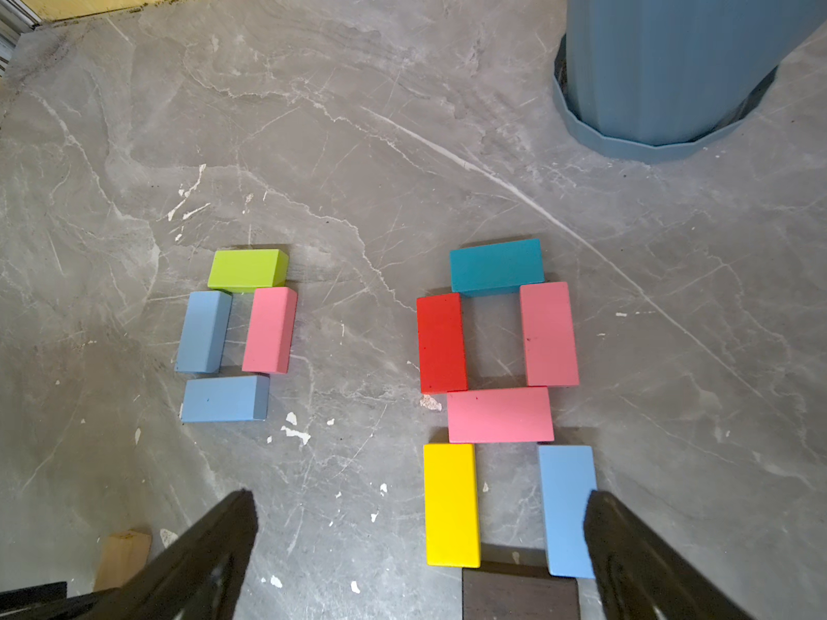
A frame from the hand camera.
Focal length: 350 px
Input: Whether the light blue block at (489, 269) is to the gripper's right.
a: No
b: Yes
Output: b
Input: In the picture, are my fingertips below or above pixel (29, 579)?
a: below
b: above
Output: b
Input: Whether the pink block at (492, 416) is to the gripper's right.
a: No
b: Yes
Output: b
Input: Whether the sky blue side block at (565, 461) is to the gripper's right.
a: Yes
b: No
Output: a
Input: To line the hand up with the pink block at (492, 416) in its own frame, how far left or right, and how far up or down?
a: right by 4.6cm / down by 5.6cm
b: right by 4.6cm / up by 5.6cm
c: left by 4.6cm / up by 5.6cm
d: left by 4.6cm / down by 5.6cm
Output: a
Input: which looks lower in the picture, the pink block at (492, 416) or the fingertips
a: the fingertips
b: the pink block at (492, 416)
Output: a
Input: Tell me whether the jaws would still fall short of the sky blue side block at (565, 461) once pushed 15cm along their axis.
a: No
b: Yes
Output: a
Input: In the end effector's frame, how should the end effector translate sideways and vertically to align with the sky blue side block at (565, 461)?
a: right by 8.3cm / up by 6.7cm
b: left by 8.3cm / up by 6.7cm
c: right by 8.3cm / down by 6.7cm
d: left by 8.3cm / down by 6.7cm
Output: c
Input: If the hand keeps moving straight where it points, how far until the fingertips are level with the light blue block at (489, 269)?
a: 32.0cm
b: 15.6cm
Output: b
